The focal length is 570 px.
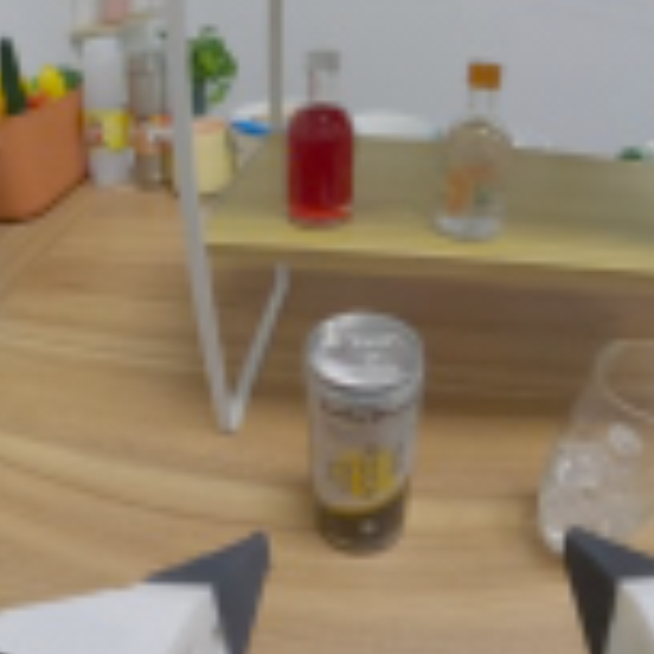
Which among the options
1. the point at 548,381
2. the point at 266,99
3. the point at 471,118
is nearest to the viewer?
the point at 471,118

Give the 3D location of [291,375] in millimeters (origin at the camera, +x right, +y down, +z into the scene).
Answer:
(-29, 40, 456)

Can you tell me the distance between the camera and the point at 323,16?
1828 millimetres

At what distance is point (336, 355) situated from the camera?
0.824ft

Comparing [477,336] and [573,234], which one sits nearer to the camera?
[573,234]

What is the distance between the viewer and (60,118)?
0.68m

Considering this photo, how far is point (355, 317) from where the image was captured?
27.2cm

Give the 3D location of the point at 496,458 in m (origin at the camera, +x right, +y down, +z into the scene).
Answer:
(0.118, 0.096, 0.378)

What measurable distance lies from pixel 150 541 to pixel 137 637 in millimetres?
278

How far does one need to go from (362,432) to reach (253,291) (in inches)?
12.79

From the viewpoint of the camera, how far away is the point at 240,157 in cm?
68.3

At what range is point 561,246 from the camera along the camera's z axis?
0.30 meters

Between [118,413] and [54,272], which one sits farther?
[54,272]

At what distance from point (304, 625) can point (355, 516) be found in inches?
2.87

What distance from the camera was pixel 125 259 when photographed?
1.987ft

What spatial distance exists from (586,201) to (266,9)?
1893 mm

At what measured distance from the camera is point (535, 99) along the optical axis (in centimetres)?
188.7

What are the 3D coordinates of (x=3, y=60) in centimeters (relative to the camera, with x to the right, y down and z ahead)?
(-41.4, -30.8, 54.5)

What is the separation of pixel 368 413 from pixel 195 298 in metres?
0.14

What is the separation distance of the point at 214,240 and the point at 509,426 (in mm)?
253

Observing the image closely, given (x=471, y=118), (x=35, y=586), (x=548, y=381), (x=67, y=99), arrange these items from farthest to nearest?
(x=67, y=99) → (x=548, y=381) → (x=35, y=586) → (x=471, y=118)

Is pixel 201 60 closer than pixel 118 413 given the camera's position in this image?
No

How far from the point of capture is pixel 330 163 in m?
0.29
